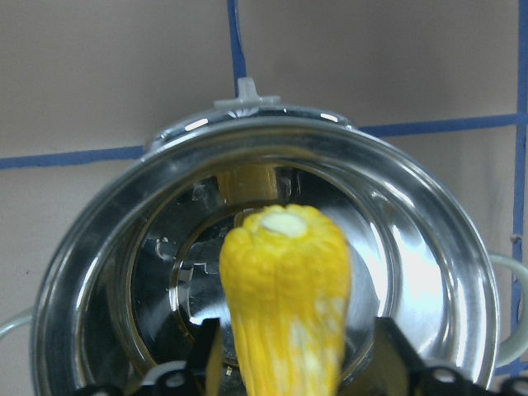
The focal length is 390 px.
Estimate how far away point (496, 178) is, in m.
0.34
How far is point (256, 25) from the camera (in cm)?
29.0
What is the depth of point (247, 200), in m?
0.25
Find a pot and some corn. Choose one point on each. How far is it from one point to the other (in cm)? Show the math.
Pot: pixel (130, 288), depth ≈ 24.1 cm
Corn: pixel (285, 261), depth ≈ 18.3 cm
Gap in the image plane ≈ 9.8 cm
Depth gap = 24.1 − 18.3 = 5.8 cm
Straight-line distance = √(gap in the image plane² + depth gap²) = √(9.8² + 5.8²) = 11.4 cm
